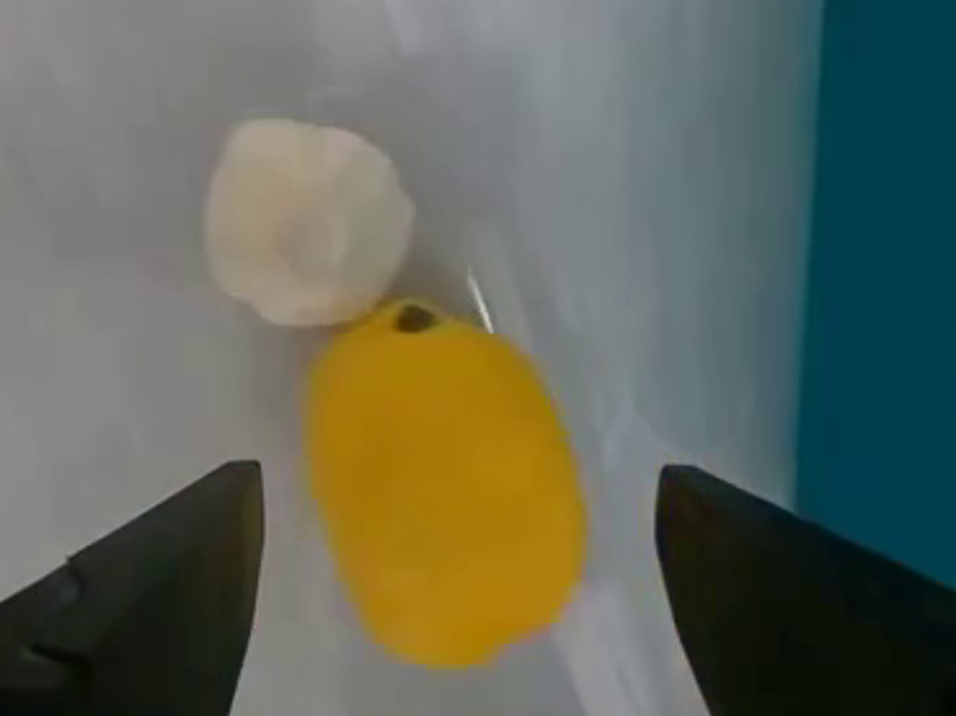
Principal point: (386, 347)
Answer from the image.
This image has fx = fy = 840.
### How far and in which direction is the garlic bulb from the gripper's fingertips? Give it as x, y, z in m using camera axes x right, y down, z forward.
(-0.023, -0.037, 0.014)

